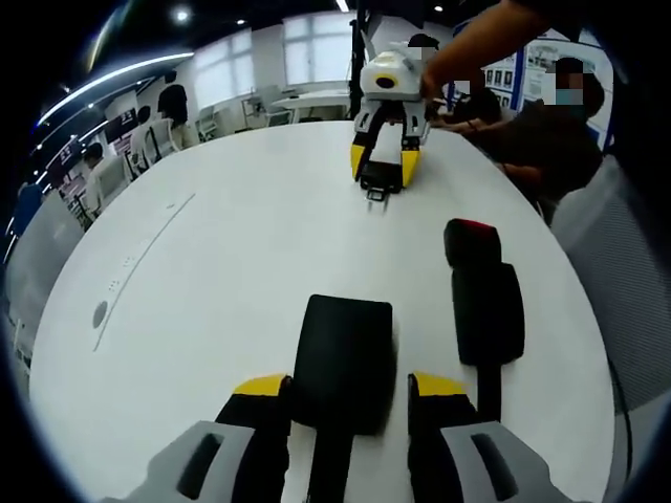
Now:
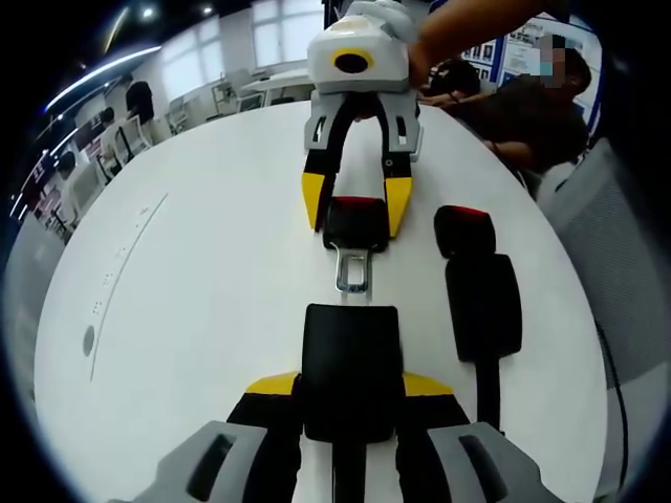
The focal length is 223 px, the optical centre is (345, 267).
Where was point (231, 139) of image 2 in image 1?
[259, 151]
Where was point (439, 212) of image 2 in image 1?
[449, 224]
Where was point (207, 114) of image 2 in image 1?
[235, 126]
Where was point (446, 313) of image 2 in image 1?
[450, 319]
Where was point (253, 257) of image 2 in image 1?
[272, 255]
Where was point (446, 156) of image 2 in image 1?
[461, 178]
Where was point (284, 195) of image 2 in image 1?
[307, 204]
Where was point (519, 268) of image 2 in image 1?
[526, 283]
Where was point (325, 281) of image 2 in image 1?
[338, 281]
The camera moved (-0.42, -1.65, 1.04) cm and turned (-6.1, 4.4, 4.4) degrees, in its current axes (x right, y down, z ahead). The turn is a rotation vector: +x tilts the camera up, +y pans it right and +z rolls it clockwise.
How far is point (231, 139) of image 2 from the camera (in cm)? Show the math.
Same point in image 1: (259, 151)
Lens distortion: too large to triangulate
Depth by eye ≈ 35.2 cm
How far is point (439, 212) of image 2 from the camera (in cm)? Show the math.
Same point in image 1: (449, 224)
Lens distortion: too large to triangulate
Depth by eye ≈ 16.8 cm
